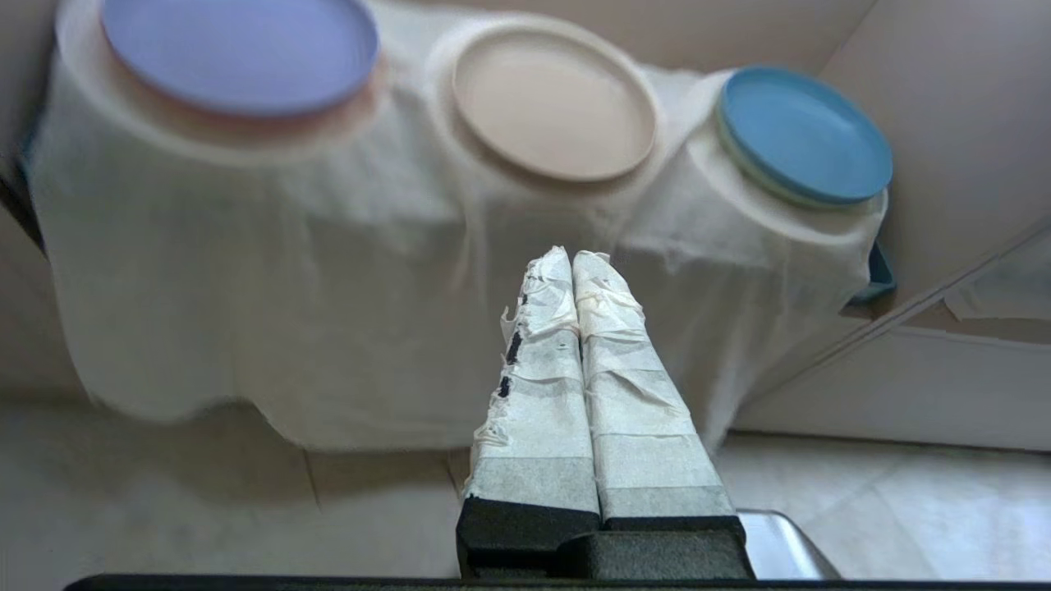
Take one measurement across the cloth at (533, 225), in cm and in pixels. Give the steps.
True size ≈ 73.5 cm
Edge pixels: (41, 223), (876, 228)
Size in pixels = √((876 − 41)² + (228 − 223)²) = 835 px
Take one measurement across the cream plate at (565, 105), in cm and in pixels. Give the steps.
True size ≈ 20.5 cm
Edge pixels: (463, 51), (650, 150)
Size in pixels = √((650 − 463)² + (150 − 51)²) = 212 px
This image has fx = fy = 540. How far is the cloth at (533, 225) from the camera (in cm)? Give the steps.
Distance = focal length × true size / size in pixels = 540 × 73.5 / 835 = 47.5 cm
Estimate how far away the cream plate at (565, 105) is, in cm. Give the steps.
Distance = focal length × true size / size in pixels = 540 × 20.5 / 212 = 52.2 cm
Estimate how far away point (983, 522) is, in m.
0.976
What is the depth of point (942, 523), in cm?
95.7
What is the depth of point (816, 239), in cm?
52.3
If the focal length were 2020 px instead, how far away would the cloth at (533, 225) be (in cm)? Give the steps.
Distance = focal length × true size / size in pixels = 2020 × 73.5 / 835 = 177.8 cm
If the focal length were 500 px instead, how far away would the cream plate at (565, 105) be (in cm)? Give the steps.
Distance = focal length × true size / size in pixels = 500 × 20.5 / 212 = 48.3 cm
